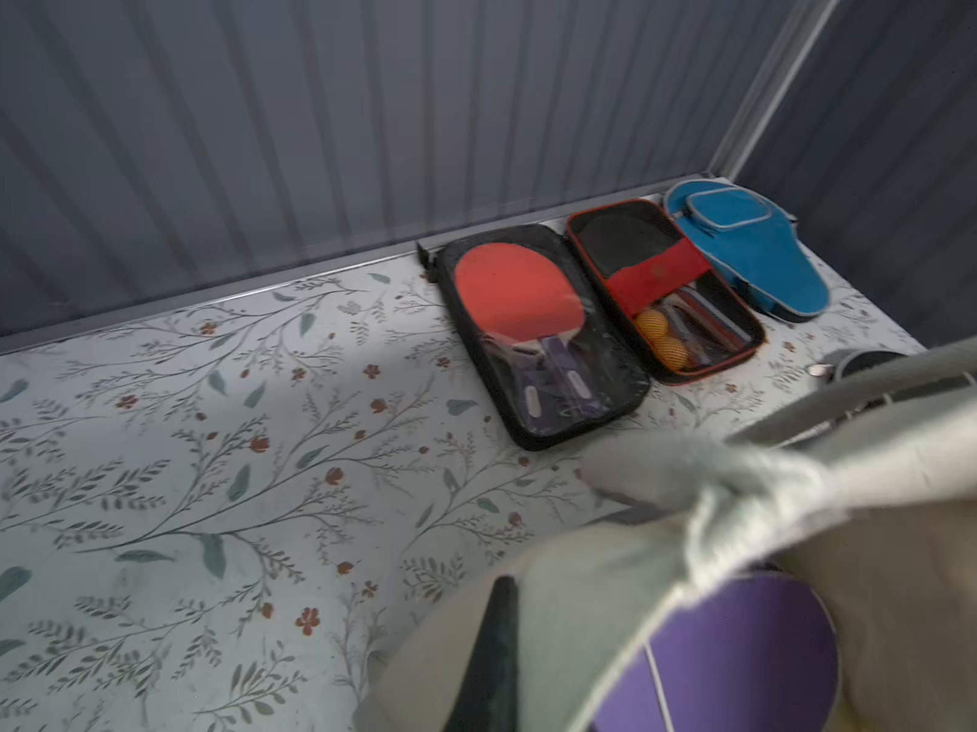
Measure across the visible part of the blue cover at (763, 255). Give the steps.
Actual span ≈ 28.1 cm
Edge pixels: (694, 179), (817, 314)
Apparent span = √((817 - 694)² + (314 - 179)²) = 183 px
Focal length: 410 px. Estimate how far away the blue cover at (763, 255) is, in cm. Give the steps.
Depth = focal length · actual span / apparent span = 410 · 28.1 / 183 = 63.0 cm
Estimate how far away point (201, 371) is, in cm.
40.2
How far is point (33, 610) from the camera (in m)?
0.287
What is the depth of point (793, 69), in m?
0.659
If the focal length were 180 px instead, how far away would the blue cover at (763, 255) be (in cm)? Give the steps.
Depth = focal length · actual span / apparent span = 180 · 28.1 / 183 = 27.6 cm
